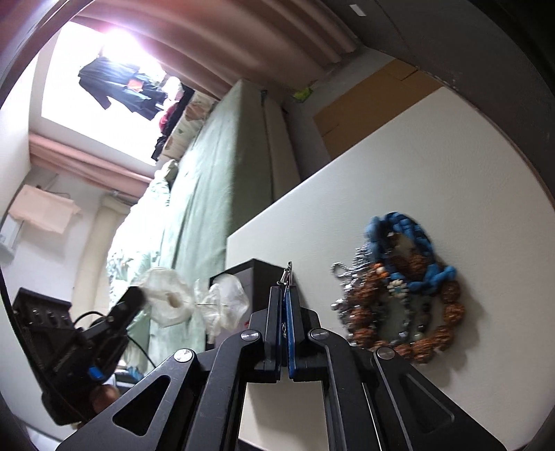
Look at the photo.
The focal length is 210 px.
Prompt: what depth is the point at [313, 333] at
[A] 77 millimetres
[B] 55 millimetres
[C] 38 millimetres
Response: A

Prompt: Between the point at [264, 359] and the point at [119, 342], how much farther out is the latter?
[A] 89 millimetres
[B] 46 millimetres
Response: A

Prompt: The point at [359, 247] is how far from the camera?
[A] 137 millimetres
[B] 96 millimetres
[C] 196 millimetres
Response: C

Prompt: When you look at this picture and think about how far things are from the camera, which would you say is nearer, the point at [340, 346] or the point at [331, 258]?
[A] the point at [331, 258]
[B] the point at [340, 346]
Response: B

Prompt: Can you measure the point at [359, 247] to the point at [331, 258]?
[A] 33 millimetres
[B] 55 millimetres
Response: A

